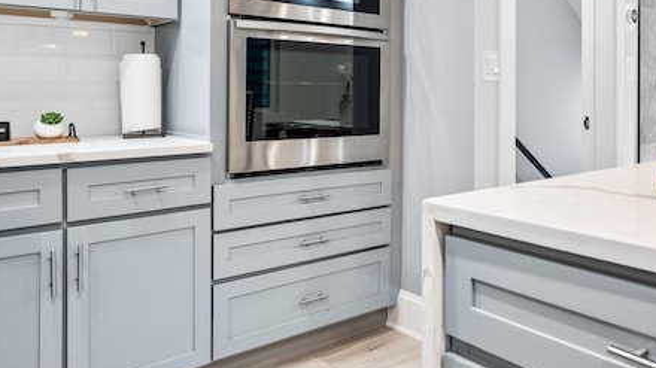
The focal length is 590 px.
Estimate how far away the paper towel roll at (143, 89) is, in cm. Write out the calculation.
Opposite edges: (140, 53), (139, 134)
Actual span ≈ 32.8 cm
Span in the image = √((140 − 139)² + (134 − 53)²) = 81 px
Depth = focal length × actual span / span in the image = 590 × 32.8 / 81 = 238.9 cm
